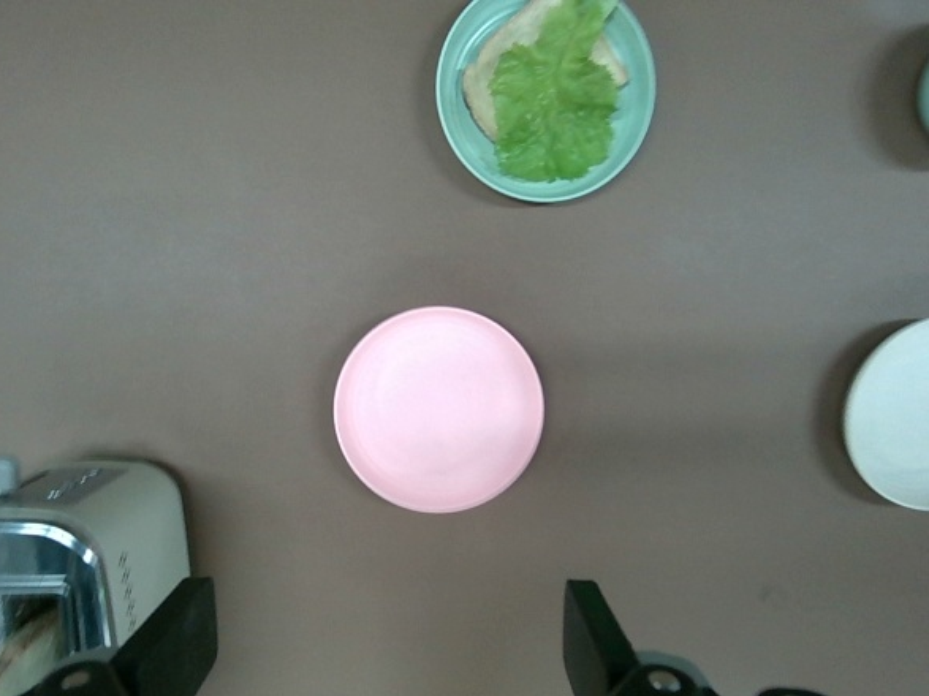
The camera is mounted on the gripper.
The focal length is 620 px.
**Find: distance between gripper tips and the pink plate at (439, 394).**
Around 44.0 cm.

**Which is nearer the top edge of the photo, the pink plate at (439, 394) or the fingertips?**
The pink plate at (439, 394).

